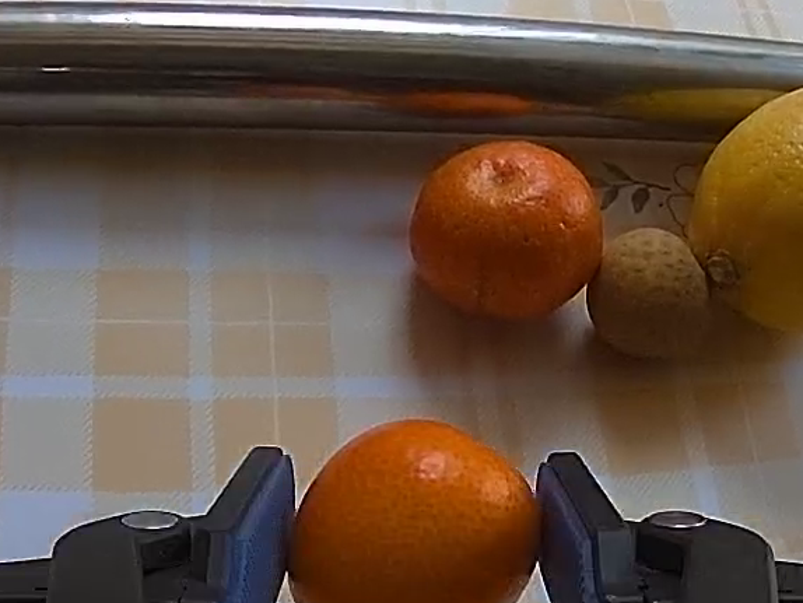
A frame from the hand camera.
If a reach ended at the small round orange mandarin at (413, 540) instead of the small tan round fruit at (648, 290), which way must the arm go to fix it, left or right?
right

If the small round orange mandarin at (413, 540) and the small tan round fruit at (648, 290) swapped places, would the small round orange mandarin at (413, 540) end up farther from the camera than it is now?
yes

Would an on-camera flash light the small tan round fruit at (648, 290) less strongly than the small round orange mandarin at (413, 540)?
yes

If a robot used the small round orange mandarin at (413, 540)'s position as its estimate of where the small tan round fruit at (648, 290) is, which way would that estimate be off in the image, left or right?
left

